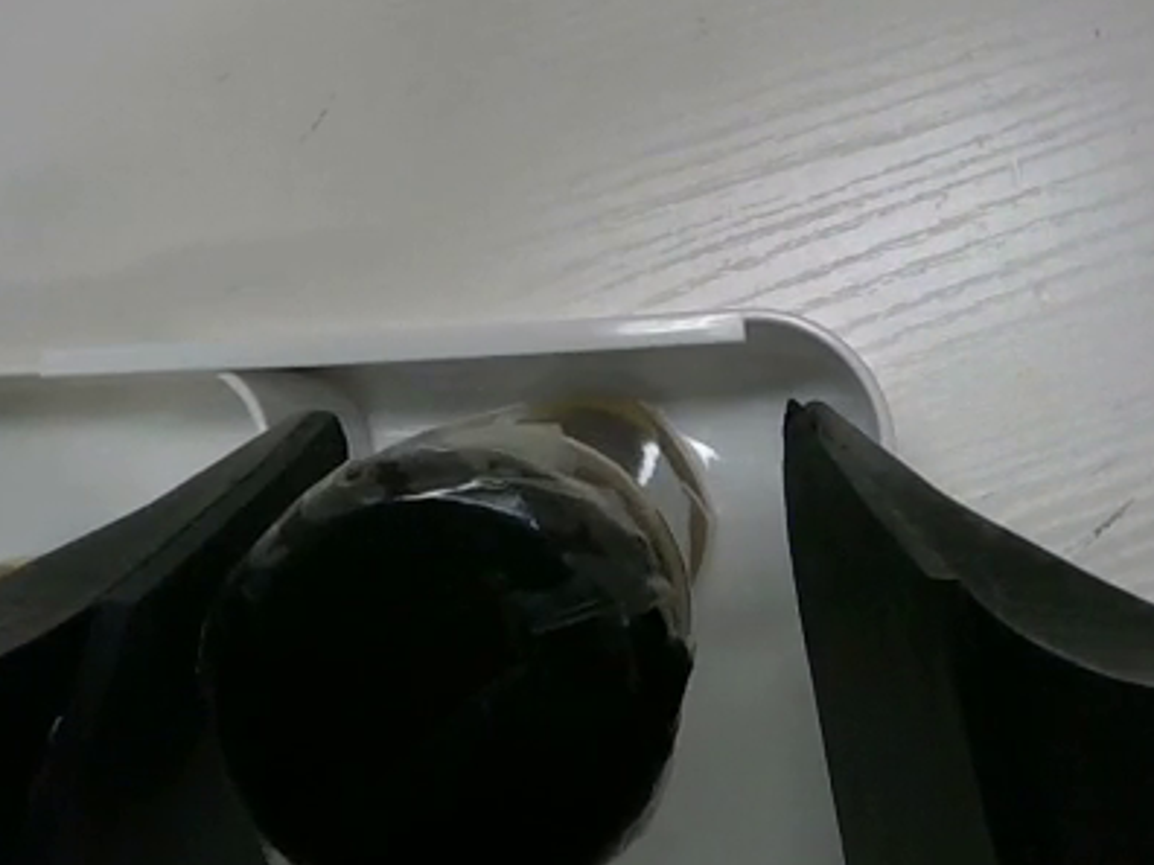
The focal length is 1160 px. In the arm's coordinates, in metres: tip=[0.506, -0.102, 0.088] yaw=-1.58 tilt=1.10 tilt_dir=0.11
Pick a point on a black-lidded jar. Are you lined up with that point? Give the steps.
Black-lidded jar: at (453, 653)
Spot straight below the gripper: (639, 453)
Offset right in the picture ≈ 0.004 m
Offset up in the picture ≈ -0.022 m
Picture right, in the arm's axes = (cos(yaw), sin(yaw)) = (cos(-1.58), sin(-1.58)) = (-0.009, -1.000)
Picture up, in the arm's axes = (-sin(yaw), cos(yaw)) = (1.000, -0.009)
Move = offset right × picture right + offset up × picture up = 0.004 × (-0.009, -1.000) + (-0.022) × (1.000, -0.009) = (-0.022, -0.004) m
Target = tip + move = (0.506, -0.102) + (-0.022, -0.004) = (0.484, -0.106) m
Length of the move = √((-0.022)² + (-0.004)²) = 0.022 m
Lined up (within 0.02 m)? 0.022 ≥ 0.02, so no
